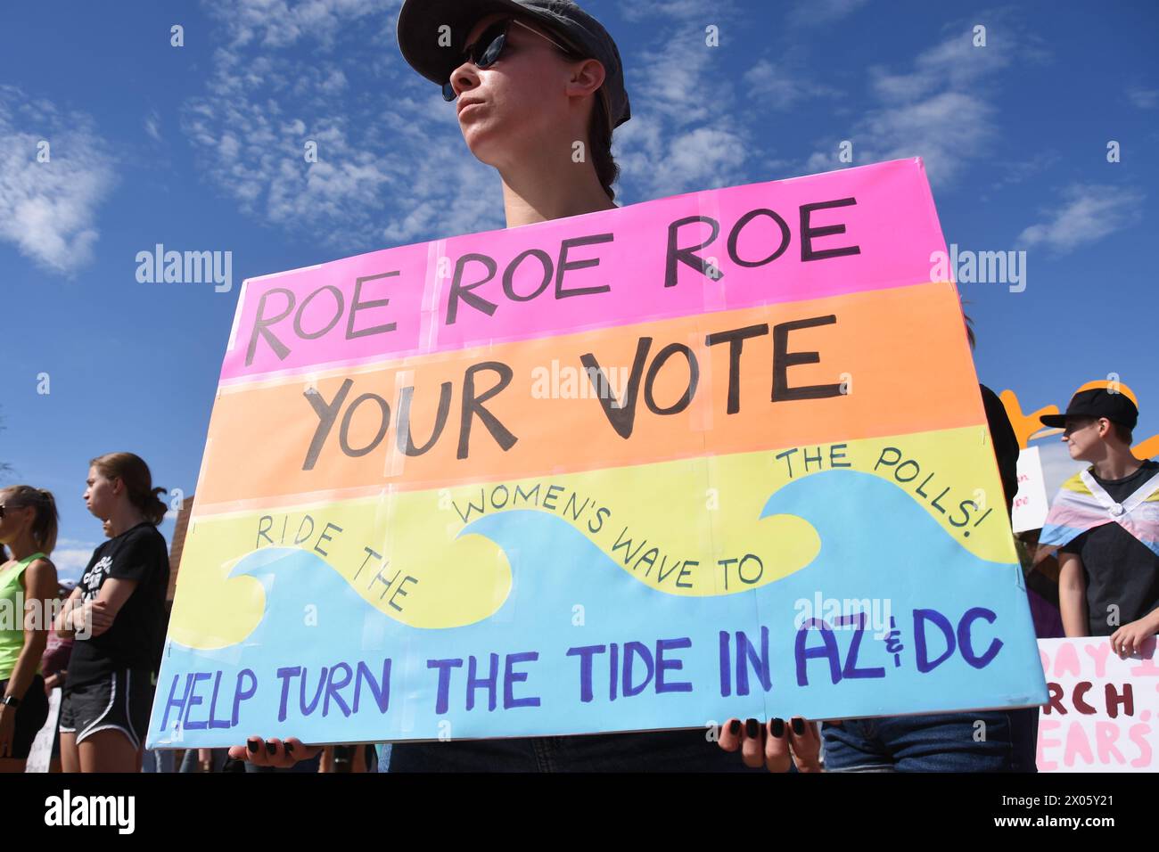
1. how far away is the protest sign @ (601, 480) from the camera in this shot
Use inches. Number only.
37.9
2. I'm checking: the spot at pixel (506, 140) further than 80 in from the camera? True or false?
False
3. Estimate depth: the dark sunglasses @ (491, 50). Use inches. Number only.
44.9
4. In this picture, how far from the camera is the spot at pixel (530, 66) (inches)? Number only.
44.6
